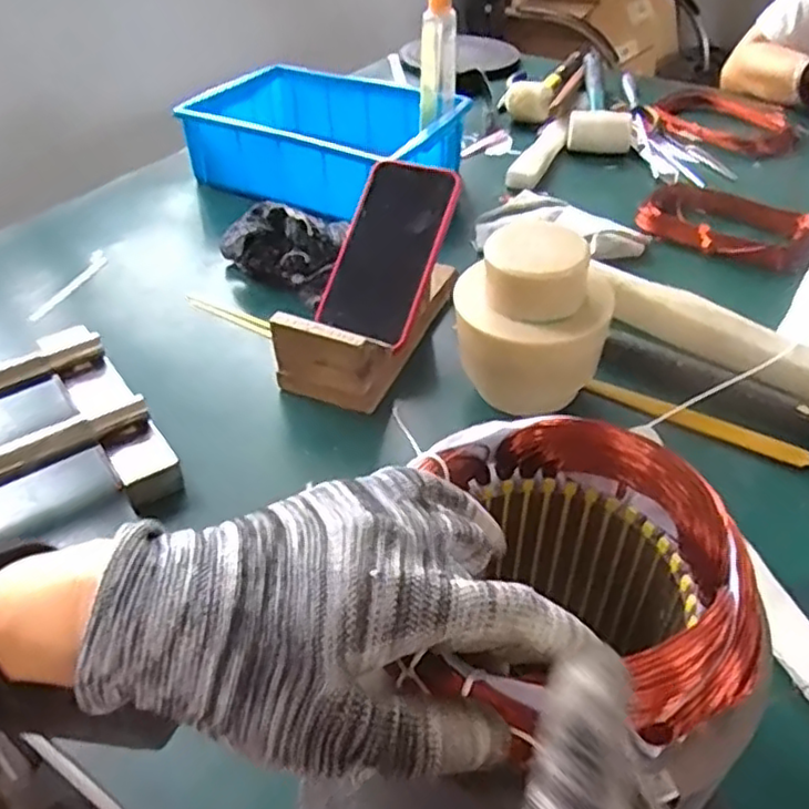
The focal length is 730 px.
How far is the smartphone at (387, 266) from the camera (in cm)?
61.0
